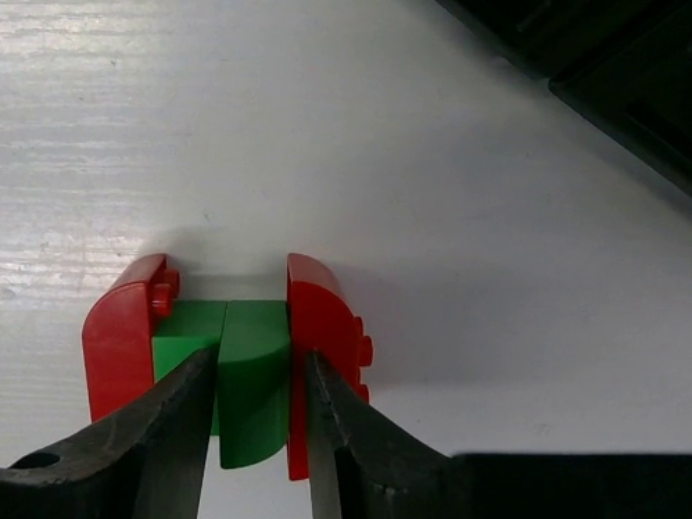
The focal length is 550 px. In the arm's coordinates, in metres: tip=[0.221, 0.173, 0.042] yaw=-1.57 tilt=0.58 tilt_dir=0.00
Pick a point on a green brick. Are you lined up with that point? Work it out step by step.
Green brick: at (255, 342)
Going straight down, the gripper lands at: (257, 364)
Error right in the picture ≈ 0.000 m
Error up in the picture ≈ 0.006 m
Picture right, in the arm's axes = (cos(yaw), sin(yaw)) = (cos(-1.57), sin(-1.57)) = (0.001, -1.000)
Picture up, in the arm's axes = (-sin(yaw), cos(yaw)) = (1.000, 0.001)
Move = error right * picture right + error up * picture up = 0.000 * (0.001, -1.000) + 0.006 * (1.000, 0.001) = (0.006, 0.000) m
New position = tip + move = (0.221, 0.173) + (0.006, 0.000) = (0.227, 0.173) m
Length of the move = sqrt(0.006^2 + 0.000^2) = 0.006 m
Lined up (within 0.02 m)? 0.006 < 0.02, so yes
